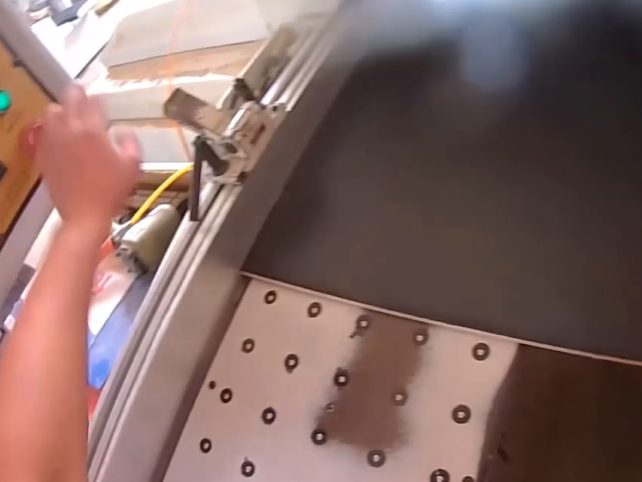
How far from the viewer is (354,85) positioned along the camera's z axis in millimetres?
819

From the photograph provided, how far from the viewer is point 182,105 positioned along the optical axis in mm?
685

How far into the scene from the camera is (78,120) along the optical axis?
37.5cm

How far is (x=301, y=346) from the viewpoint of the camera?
60.0 cm

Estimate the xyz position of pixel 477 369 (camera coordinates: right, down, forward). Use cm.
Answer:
(17.5, 14.8, 49.1)

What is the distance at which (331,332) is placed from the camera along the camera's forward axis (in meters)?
0.593

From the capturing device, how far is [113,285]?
2.836 feet

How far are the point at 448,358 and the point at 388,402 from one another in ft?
0.287

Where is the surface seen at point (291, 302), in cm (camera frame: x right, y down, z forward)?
(-4.2, 8.5, 64.4)

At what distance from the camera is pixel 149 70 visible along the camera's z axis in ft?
4.397

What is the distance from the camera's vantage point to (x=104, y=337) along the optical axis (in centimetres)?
76.1

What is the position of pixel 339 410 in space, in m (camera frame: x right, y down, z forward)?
(0.017, 0.204, 0.533)

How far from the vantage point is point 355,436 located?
506mm
